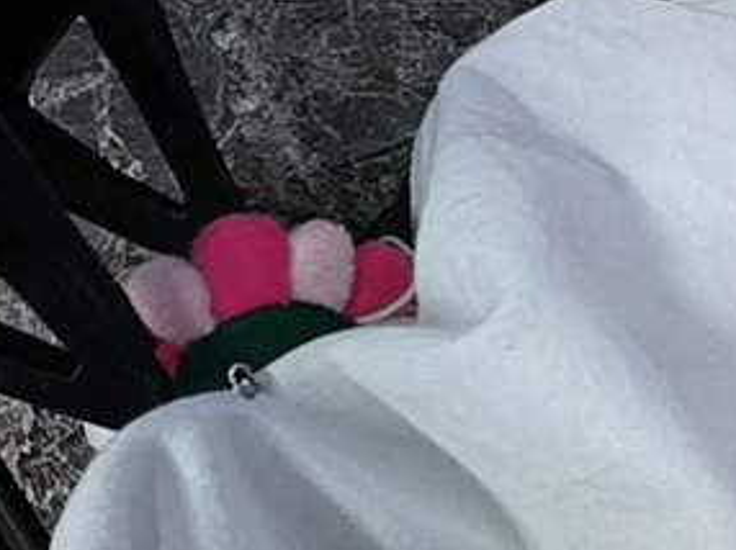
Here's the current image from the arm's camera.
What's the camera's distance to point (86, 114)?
26.8 cm
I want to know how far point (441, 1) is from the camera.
23.6 cm
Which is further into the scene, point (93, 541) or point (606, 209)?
Point (606, 209)
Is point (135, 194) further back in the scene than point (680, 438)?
Yes
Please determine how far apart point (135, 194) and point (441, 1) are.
10.7 cm
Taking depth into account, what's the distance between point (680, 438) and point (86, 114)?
21.8 cm
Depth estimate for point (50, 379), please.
13.8 cm
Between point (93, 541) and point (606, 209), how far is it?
9.5 cm
